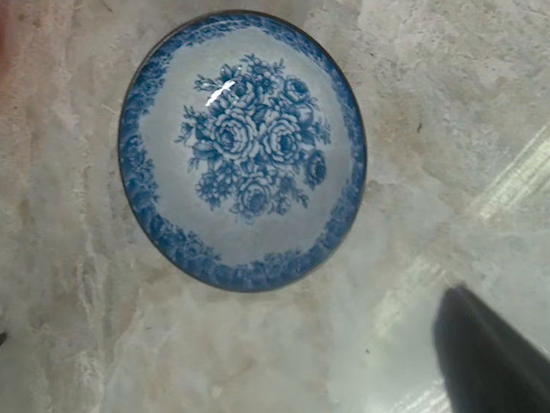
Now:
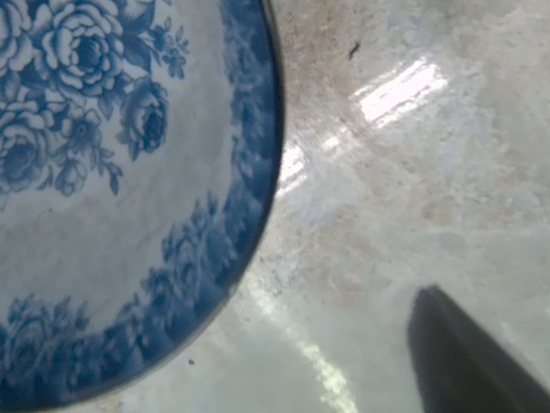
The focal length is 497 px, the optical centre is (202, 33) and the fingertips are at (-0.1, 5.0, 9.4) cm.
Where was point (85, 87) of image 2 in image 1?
[285, 160]
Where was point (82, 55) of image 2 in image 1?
[282, 144]
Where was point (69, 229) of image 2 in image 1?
[285, 228]
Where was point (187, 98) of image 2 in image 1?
[334, 153]
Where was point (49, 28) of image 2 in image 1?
[265, 134]
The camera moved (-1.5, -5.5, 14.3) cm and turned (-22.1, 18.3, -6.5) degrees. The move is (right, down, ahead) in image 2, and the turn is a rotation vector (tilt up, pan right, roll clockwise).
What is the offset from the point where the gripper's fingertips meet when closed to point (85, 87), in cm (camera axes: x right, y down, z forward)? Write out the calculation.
Match in image 1: (285, 160)
Lens distortion: small, but non-square pixels can throw off triangulation
Depth by eye ≈ 12.9 cm
Right of the camera = (x - centre x) × depth / focal length = (85 - 202) × 12.9 / 497 = -3.0 cm
Down from the camera = (y - centre y) × depth / focal length = (87 - 33) × 12.9 / 497 = 1.4 cm
Offset = (right, down, depth) - fingertips = (-3.0, 1.4, 12.9) - (-0.1, 5.0, 9.4) = (-2.9, -3.6, 3.5) cm
Is that point where the fingertips would close? no
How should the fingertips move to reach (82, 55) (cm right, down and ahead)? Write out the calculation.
Match in image 1: (282, 144)
Lens distortion: small, but non-square pixels can throw off triangulation
Depth by eye ≈ 12.7 cm
Right of the camera = (x - centre x) × depth / focal length = (82 - 202) × 12.7 / 497 = -3.1 cm
Down from the camera = (y - centre y) × depth / focal length = (55 - 33) × 12.7 / 497 = 0.6 cm
Offset = (right, down, depth) - fingertips = (-3.1, 0.6, 12.7) - (-0.1, 5.0, 9.4) = (-3.0, -4.4, 3.3) cm
Is that point where the fingertips would close? no
